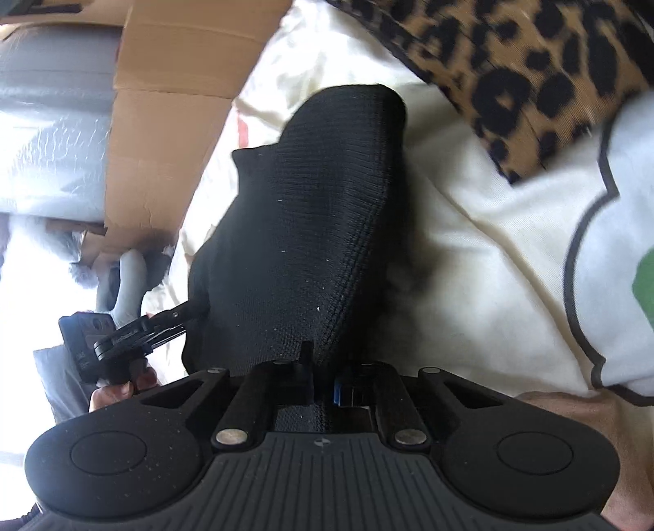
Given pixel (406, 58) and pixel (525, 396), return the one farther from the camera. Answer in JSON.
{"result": "pixel (406, 58)"}
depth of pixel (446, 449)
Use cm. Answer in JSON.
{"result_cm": 4.8}
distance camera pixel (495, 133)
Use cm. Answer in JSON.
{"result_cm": 8.9}
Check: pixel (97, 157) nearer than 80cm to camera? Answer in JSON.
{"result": true}
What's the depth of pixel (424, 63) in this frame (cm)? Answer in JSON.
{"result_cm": 10.9}
